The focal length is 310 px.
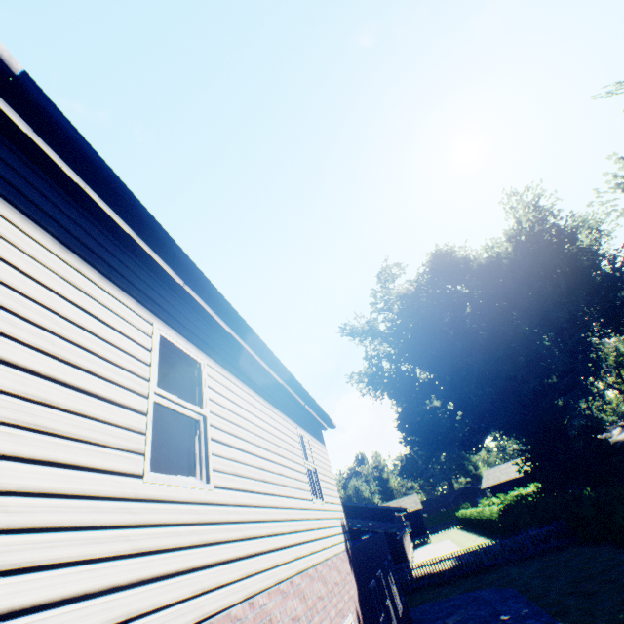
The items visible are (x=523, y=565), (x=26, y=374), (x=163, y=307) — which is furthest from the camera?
(x=523, y=565)

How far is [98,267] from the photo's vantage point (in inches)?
113

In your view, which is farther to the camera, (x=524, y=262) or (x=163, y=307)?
(x=524, y=262)

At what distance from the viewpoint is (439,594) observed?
1750 cm

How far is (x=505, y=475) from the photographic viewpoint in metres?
46.5

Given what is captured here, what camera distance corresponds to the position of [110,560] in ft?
6.49

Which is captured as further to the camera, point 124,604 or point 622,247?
point 622,247

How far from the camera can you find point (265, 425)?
18.0ft

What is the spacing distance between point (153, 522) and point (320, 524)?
5.06m

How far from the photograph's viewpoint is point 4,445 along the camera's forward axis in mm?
1658

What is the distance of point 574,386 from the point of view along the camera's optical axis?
30.7m

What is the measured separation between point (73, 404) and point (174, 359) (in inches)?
455

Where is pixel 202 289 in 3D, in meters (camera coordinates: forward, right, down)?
(4.10, -1.44, -0.30)

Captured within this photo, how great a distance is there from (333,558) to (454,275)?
29.5 m

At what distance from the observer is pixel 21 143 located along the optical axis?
2.44m

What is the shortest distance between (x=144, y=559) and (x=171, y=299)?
262cm

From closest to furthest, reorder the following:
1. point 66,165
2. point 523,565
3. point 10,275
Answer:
point 10,275 < point 66,165 < point 523,565

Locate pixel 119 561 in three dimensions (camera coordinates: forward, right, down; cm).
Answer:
(203, -125, 162)

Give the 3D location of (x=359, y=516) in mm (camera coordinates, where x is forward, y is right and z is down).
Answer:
(27062, 4102, 17717)

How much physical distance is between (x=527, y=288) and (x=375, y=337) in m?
15.5

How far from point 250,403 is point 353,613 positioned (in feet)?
16.8

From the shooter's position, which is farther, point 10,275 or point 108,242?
point 108,242

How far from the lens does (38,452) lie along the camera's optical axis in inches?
71.0
